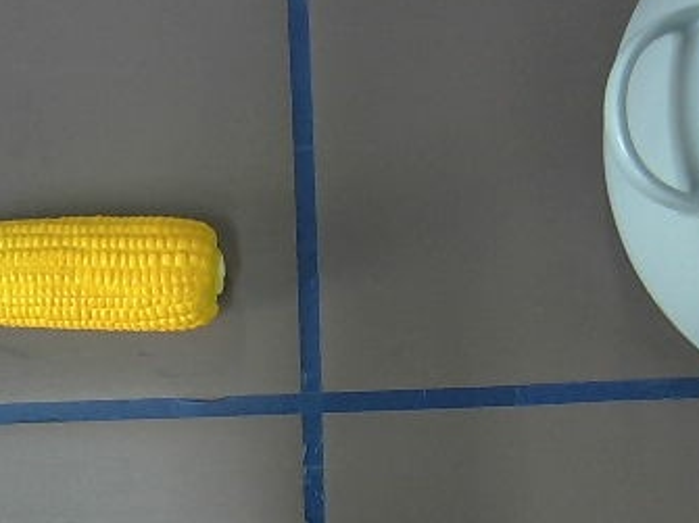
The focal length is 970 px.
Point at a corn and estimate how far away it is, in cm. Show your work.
Location: (88, 274)
Edges: (20, 219), (20, 326)
Apparent size = 326 - 219 = 107 px
Actual size: about 4.7 cm
Distance = focal length * actual size / apparent size = 970 * 4.7 / 107 = 42.6 cm
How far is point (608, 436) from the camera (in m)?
0.46
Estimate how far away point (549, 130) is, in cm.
45.6
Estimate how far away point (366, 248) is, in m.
0.46
